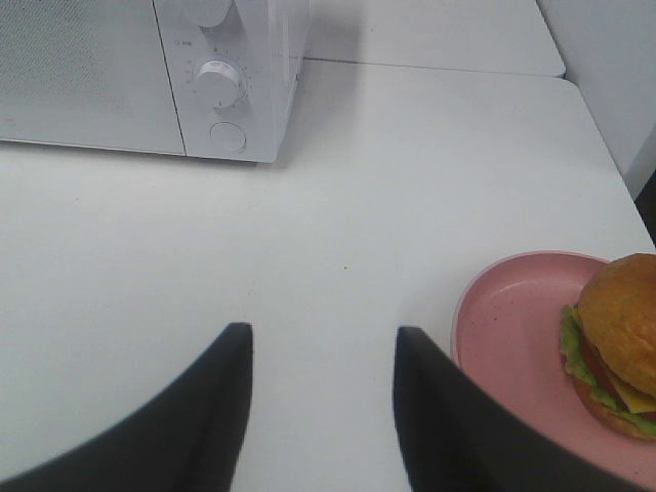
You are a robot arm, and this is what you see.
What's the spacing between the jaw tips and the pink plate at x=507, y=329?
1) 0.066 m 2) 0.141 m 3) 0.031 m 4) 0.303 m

4)

